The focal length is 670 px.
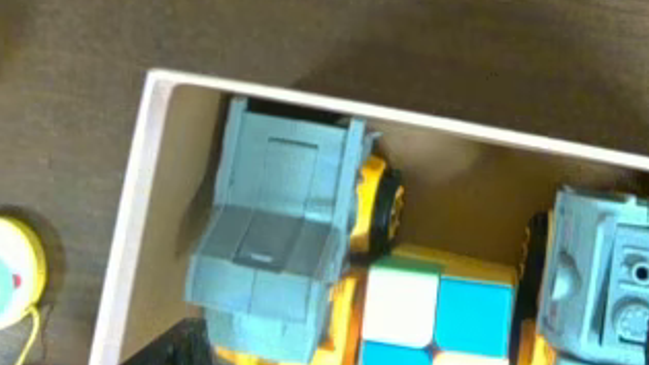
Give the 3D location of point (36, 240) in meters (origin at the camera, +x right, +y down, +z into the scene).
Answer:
(-0.129, 0.025, 0.326)

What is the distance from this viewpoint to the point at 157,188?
8.32 inches

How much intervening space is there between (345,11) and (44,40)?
0.144 metres

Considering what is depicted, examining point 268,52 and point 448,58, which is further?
point 268,52

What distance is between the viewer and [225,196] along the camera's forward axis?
9.16 inches

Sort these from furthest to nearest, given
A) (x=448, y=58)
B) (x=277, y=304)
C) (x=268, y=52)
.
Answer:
(x=268, y=52) → (x=448, y=58) → (x=277, y=304)

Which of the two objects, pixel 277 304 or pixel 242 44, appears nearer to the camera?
pixel 277 304

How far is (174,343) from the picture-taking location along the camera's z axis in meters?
0.088

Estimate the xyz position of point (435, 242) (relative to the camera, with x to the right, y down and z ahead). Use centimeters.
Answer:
(4.7, 2.5, 28.0)

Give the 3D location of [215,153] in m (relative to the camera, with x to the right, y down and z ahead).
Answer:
(-0.037, -0.011, 0.240)

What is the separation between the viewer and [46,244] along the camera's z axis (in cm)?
32.8

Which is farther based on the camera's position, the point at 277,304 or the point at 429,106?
the point at 429,106

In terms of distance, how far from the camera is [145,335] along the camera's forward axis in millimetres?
225

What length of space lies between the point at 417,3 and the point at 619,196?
125 millimetres

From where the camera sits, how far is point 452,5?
27.5cm

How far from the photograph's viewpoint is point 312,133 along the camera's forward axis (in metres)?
0.227

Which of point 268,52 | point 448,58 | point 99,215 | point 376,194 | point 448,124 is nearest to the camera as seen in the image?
point 448,124

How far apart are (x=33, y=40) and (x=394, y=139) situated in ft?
0.584

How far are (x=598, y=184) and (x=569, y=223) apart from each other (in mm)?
62

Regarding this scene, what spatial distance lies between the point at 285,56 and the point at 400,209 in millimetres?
84

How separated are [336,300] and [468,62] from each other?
0.113 m

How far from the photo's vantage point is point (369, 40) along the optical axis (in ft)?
0.936

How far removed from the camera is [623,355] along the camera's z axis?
198 millimetres
